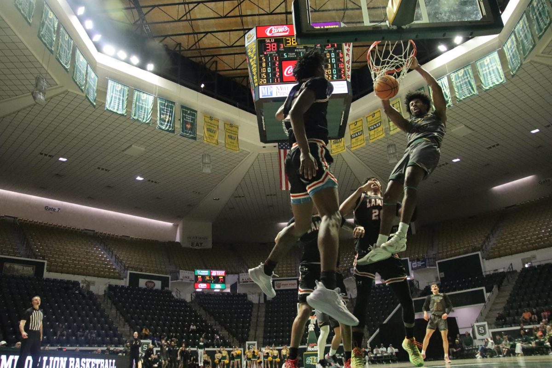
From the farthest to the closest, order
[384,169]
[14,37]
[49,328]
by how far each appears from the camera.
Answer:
[384,169] → [49,328] → [14,37]

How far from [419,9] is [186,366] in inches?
616

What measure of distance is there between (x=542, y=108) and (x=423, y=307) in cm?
1380

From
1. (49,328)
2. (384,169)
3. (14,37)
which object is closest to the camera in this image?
(14,37)

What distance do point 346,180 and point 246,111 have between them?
7.54 m

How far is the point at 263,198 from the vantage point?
1078 inches

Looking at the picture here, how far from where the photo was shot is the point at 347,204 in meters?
4.86

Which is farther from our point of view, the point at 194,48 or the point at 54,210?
the point at 54,210

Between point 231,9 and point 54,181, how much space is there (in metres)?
14.6

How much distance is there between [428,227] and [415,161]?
97.9 ft

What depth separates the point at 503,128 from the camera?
19.3m

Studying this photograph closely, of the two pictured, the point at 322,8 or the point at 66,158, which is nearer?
the point at 322,8

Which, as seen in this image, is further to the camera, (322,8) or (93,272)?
(93,272)

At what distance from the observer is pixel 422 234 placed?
3080 centimetres

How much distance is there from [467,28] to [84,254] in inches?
1000

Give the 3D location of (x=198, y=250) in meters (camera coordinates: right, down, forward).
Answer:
(-6.00, 5.11, 31.55)

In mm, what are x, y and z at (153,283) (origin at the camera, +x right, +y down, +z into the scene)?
(-7995, 6465, 26750)

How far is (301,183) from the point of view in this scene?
3400 mm

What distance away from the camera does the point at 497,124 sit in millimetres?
18922

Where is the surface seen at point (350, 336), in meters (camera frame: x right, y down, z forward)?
(0.85, 1.74, 4.69)

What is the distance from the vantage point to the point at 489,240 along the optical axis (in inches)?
1003

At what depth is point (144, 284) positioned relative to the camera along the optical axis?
26.2m

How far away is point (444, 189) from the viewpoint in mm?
27250
